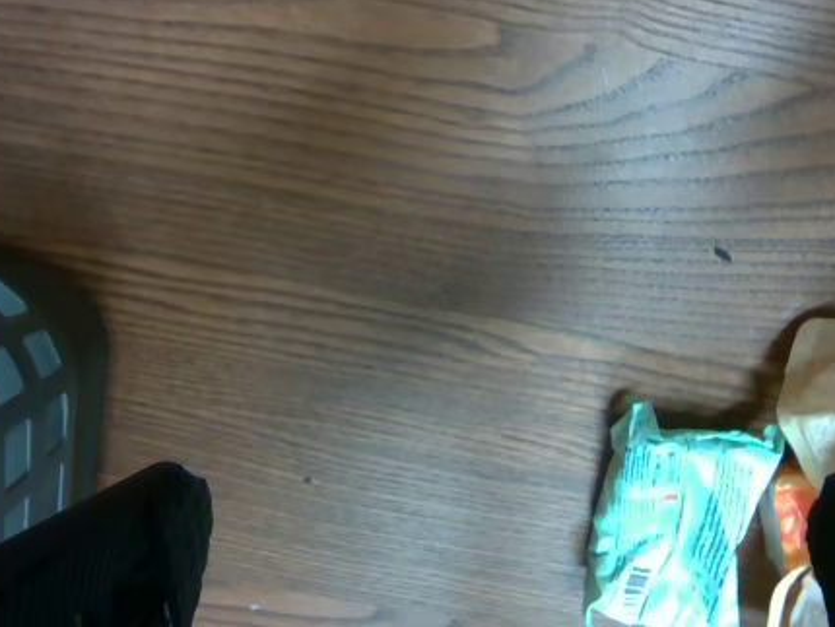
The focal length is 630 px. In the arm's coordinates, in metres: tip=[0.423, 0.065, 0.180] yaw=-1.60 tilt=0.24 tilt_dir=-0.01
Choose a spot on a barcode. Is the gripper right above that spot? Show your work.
Barcode: pixel (637, 585)
Where the gripper would land: (503, 267)
Error right in the image: about 0.063 m
Error up in the image: about -0.142 m
Image right, in the arm's axes = (cos(yaw), sin(yaw)) = (cos(-1.60), sin(-1.60)) = (-0.029, -1.000)
Image up, in the arm's axes = (-sin(yaw), cos(yaw)) = (1.000, -0.029)
Move = error right * image right + error up * image up = 0.063 * (-0.029, -1.000) + (-0.142) * (1.000, -0.029) = (-0.144, -0.059) m
Goal = tip + move = (0.423, 0.065) + (-0.144, -0.059) = (0.279, 0.006) m
Length of the move = sqrt((-0.144)^2 + (-0.059)^2) = 0.156 m
Lined up (within 0.02 m)? 0.156 >= 0.02, so no
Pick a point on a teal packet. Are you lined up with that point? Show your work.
Teal packet: pixel (688, 478)
Where the gripper would land: (503, 267)
Error right in the image: about 0.079 m
Error up in the image: about -0.084 m
Image right, in the arm's axes = (cos(yaw), sin(yaw)) = (cos(-1.60), sin(-1.60)) = (-0.029, -1.000)
Image up, in the arm's axes = (-sin(yaw), cos(yaw)) = (1.000, -0.029)
Move = error right * image right + error up * image up = 0.079 * (-0.029, -1.000) + (-0.084) * (1.000, -0.029) = (-0.086, -0.077) m
Goal = tip + move = (0.423, 0.065) + (-0.086, -0.077) = (0.337, -0.012) m
Length of the move = sqrt((-0.086)^2 + (-0.077)^2) = 0.115 m
Lined up (within 0.02 m)? 0.115 >= 0.02, so no
